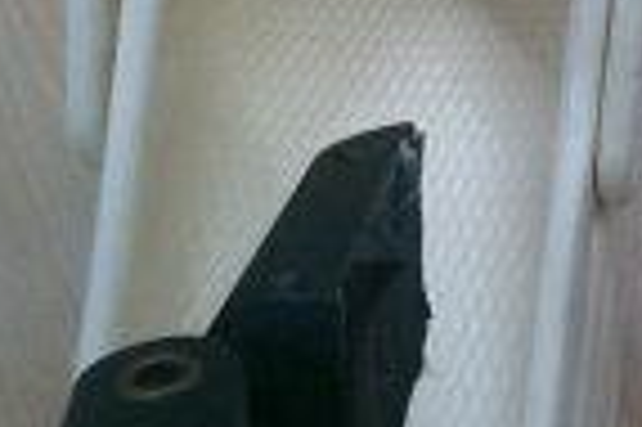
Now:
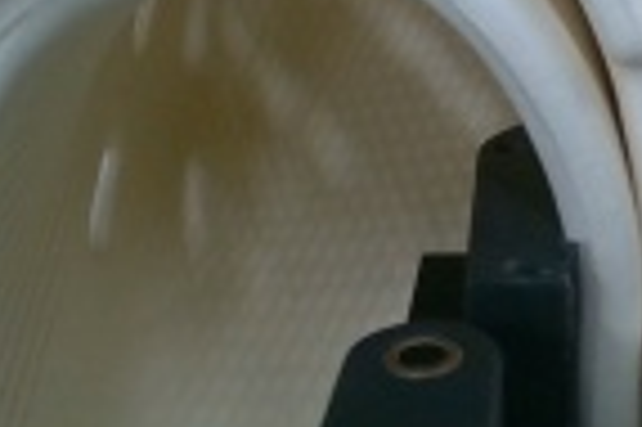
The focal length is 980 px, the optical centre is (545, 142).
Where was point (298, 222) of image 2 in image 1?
out of view
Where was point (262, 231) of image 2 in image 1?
out of view
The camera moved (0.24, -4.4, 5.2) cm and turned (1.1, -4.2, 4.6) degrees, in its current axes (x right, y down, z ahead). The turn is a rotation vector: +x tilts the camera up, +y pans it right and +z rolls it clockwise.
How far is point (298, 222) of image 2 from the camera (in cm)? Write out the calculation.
Match in image 1: out of view, so can't triangulate
Depth by eye ≈ 15.3 cm
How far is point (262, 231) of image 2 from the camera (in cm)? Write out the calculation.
Match in image 1: out of view, so can't triangulate
Depth by eye ≈ 15.1 cm
